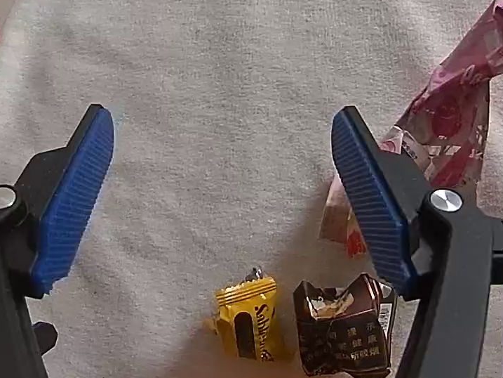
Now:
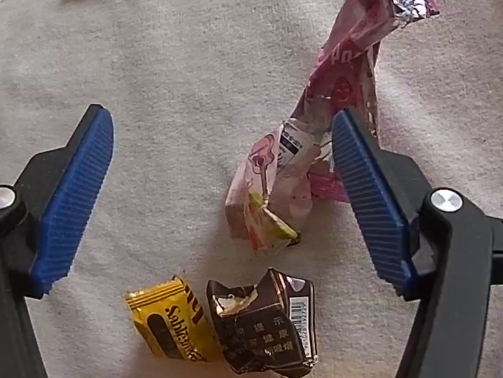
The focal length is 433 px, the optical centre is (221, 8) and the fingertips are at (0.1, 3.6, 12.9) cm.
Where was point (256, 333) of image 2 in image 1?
[347, 338]
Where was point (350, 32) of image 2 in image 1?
[486, 58]
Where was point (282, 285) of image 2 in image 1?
[375, 291]
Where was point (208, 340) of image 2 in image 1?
[278, 339]
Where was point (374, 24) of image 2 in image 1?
out of view
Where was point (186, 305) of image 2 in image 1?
[273, 304]
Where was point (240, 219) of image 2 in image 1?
[340, 221]
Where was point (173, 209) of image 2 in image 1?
[254, 199]
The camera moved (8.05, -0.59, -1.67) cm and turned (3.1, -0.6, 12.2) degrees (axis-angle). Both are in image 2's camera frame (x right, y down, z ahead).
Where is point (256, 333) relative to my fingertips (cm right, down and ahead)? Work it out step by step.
Match in image 1: (347, 338)
Lens distortion: too large to triangulate
Depth by eye: about 16.8 cm
Right of the camera: about 1.7 cm
Down from the camera: about 16.0 cm
From the fingertips = (right, down, depth) - fingertips = (1.7, 16.0, 16.8) - (0.1, 3.6, 12.9) = (1.6, 12.4, 3.9) cm
Between the fingers? no
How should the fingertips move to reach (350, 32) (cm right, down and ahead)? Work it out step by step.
Match in image 1: (486, 58)
Lens distortion: too large to triangulate
Depth by eye: about 20.9 cm
Right of the camera: about 6.4 cm
Down from the camera: about 1.2 cm
From the fingertips = (right, down, depth) - fingertips = (6.4, 1.2, 20.9) - (0.1, 3.6, 12.9) = (6.3, -2.4, 8.0) cm
Between the fingers? no
